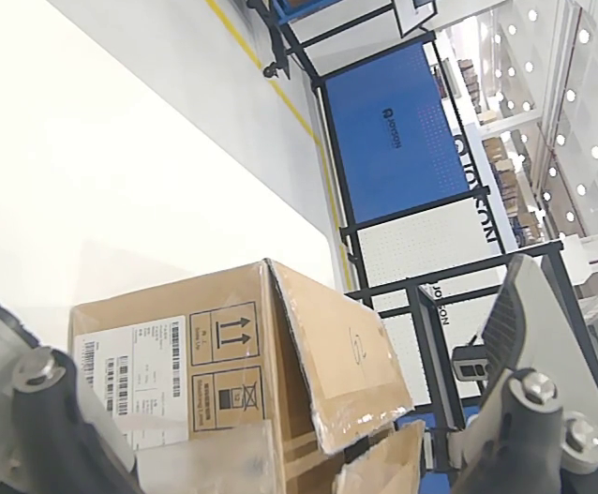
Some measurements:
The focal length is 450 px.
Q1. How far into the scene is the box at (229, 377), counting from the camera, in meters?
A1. 0.255

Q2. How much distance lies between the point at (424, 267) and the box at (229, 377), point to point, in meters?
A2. 3.216

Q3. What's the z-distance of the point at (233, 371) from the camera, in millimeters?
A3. 255

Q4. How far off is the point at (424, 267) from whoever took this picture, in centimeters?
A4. 332.2

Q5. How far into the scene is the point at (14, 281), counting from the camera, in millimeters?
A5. 292

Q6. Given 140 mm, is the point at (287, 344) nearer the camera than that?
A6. no

